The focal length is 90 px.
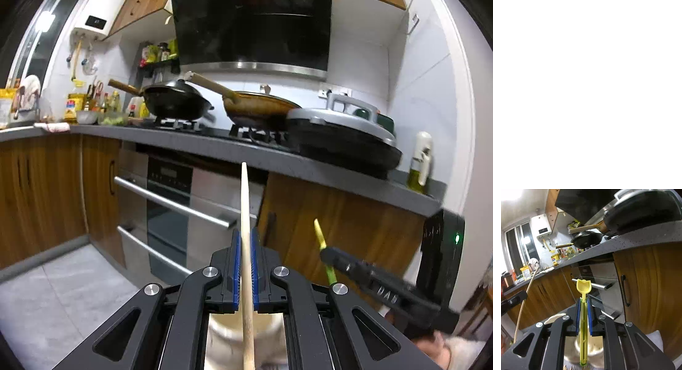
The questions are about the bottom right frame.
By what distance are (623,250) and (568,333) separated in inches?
11.35

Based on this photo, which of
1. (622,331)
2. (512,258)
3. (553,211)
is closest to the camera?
(622,331)

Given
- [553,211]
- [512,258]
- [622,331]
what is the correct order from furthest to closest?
[512,258]
[553,211]
[622,331]

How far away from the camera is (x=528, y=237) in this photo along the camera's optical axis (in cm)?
144.5

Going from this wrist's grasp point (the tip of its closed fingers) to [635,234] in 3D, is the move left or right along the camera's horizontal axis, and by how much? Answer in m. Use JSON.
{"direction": "right", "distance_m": 0.130}

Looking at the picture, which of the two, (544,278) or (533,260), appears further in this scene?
(533,260)

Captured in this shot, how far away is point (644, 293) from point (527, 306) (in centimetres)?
142.4

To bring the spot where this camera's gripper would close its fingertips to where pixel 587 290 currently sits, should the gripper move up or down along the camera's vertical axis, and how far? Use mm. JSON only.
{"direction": "up", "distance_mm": 20}

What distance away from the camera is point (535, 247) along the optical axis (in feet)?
5.028

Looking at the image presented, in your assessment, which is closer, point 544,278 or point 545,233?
point 544,278

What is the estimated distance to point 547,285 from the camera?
3.808 ft

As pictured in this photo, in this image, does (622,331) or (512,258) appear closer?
(622,331)

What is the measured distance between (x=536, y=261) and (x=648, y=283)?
1.672 m

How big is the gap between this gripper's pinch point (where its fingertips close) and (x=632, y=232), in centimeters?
21.2

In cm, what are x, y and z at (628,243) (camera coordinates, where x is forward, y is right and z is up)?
(21.4, 10.8, 10.1)

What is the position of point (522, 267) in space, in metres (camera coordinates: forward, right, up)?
(1.419, -1.522, 0.279)

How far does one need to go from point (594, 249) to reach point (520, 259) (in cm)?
192.0

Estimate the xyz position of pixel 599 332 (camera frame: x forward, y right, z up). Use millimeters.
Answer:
(66, 8, -47)

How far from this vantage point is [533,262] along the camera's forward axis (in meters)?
1.291

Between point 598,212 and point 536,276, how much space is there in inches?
46.62

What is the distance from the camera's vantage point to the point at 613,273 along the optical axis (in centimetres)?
36.7

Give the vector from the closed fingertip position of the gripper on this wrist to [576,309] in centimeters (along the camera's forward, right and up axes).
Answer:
(-3.7, -0.5, 0.4)

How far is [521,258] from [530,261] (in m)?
0.487

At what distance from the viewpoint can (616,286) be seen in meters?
0.389

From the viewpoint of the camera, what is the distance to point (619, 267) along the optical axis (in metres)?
0.327

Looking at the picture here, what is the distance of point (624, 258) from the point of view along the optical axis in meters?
0.287

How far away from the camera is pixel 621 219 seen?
17.0 centimetres
